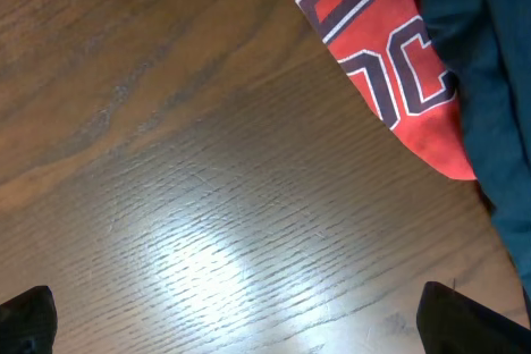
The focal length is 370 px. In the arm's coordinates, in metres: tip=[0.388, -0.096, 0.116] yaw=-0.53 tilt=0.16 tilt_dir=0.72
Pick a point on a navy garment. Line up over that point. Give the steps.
Navy garment: at (513, 26)
Spot straight below the gripper: (224, 180)
Gap right in the picture: about 0.122 m
Gap up in the picture: about 0.080 m
Picture right, in the arm's axes = (cos(yaw), sin(yaw)) = (cos(-0.53), sin(-0.53)) = (0.863, -0.506)
Picture up, in the arm's axes = (-sin(yaw), cos(yaw)) = (0.506, 0.863)
Move = gap right * picture right + gap up * picture up = 0.122 * (0.863, -0.506) + 0.080 * (0.506, 0.863) = (0.146, 0.007) m
Target = tip + move = (0.388, -0.096) + (0.146, 0.007) = (0.534, -0.089) m
Length of the move = sqrt(0.146^2 + 0.007^2) = 0.146 m
Lined up before moving (within 0.02 m)? 0.146 >= 0.02, so no
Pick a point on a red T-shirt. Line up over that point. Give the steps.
Red T-shirt: at (359, 9)
Spot straight below the gripper: (224, 180)
Gap right in the picture: about 0.065 m
Gap up in the picture: about 0.090 m
Picture right, in the arm's axes = (cos(yaw), sin(yaw)) = (cos(-0.53), sin(-0.53)) = (0.863, -0.506)
Picture up, in the arm's axes = (-sin(yaw), cos(yaw)) = (0.506, 0.863)
Move = gap right * picture right + gap up * picture up = 0.065 * (0.863, -0.506) + 0.090 * (0.506, 0.863) = (0.102, 0.045) m
Target = tip + move = (0.388, -0.096) + (0.102, 0.045) = (0.490, -0.051) m
Length of the move = sqrt(0.102^2 + 0.045^2) = 0.111 m
Lined up before moving (within 0.02 m)? 0.111 >= 0.02, so no
